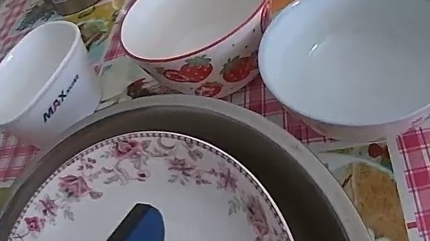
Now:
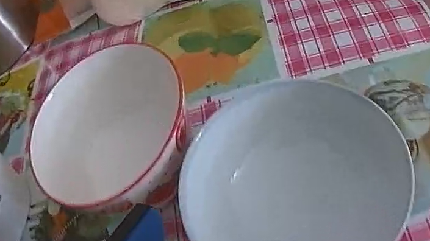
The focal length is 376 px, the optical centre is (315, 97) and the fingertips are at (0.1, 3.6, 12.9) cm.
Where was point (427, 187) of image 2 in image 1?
out of view
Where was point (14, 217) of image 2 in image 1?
[88, 99]
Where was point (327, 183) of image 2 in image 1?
[390, 66]
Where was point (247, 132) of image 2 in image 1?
[325, 20]
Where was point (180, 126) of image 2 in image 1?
[265, 9]
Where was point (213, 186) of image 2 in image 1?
[291, 56]
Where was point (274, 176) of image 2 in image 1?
[345, 59]
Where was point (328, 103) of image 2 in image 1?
[397, 1]
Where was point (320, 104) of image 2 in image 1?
[390, 2]
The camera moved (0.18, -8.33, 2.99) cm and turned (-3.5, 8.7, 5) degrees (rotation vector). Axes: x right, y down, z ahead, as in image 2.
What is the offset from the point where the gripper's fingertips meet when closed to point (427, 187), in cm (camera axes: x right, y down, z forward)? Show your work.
Same point in image 1: out of view, so can't triangulate
Depth ≈ 22.2 cm
Right of the camera ≈ 7.0 cm
Down from the camera ≈ 5.6 cm
From the fingertips = (right, down, depth) − fingertips = (7.0, 5.6, 22.2) − (0.1, 3.6, 12.9) = (6.9, 2.0, 9.3) cm
Would the fingertips close on that exact spot? no
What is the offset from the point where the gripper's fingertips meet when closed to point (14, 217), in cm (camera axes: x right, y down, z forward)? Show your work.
Same point in image 1: (88, 99)
Lens distortion: too large to triangulate
Depth ≈ 20.6 cm
Right of the camera ≈ -22.9 cm
Down from the camera ≈ 9.2 cm
From the fingertips = (right, down, depth) − fingertips = (-22.9, 9.2, 20.6) − (0.1, 3.6, 12.9) = (-23.0, 5.6, 7.7) cm
Would the fingertips close on that exact spot? no
